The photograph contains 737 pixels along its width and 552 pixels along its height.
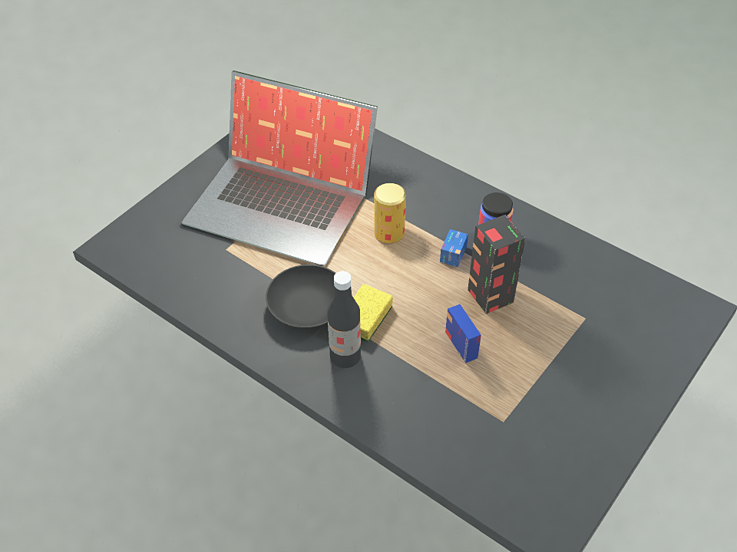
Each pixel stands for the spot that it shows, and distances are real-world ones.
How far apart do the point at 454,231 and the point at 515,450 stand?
0.511 m

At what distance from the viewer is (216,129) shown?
10.937ft

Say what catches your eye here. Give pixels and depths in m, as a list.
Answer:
- bottle (344, 323): 1.659 m
- laptop (289, 170): 2.096 m

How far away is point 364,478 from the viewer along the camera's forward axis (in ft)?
7.900

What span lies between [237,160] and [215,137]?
121.7 centimetres

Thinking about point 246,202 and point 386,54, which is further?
point 386,54

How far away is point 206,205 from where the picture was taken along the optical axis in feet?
6.686

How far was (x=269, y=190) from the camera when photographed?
2066 mm

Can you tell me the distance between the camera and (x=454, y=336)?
1774 mm

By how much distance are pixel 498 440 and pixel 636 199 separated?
1672 mm

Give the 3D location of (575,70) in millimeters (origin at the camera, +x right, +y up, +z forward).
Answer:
(800, 797, 3557)

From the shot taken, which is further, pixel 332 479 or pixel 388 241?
pixel 332 479

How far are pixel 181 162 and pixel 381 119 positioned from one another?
29.14 inches

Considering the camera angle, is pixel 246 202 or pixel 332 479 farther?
pixel 332 479

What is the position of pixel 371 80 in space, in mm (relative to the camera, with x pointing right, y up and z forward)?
(10, 751, 3520)

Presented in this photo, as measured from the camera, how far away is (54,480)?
2408 mm

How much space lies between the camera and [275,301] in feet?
6.075

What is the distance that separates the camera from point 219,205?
203.6cm
